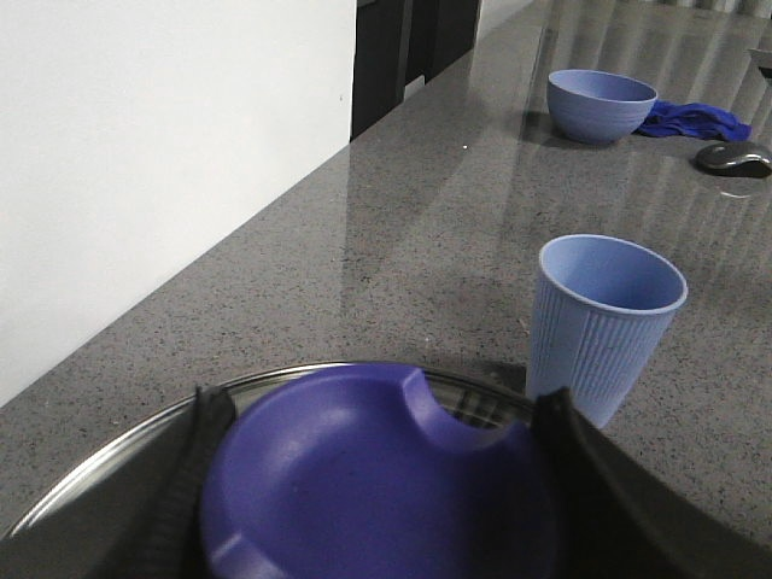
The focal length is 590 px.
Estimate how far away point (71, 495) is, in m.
0.167
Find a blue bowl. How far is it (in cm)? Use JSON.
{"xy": [600, 105], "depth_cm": 75.2}
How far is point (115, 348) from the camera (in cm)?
38.7
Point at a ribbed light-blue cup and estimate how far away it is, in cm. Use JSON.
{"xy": [604, 319], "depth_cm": 31.0}
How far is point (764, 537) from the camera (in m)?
0.329
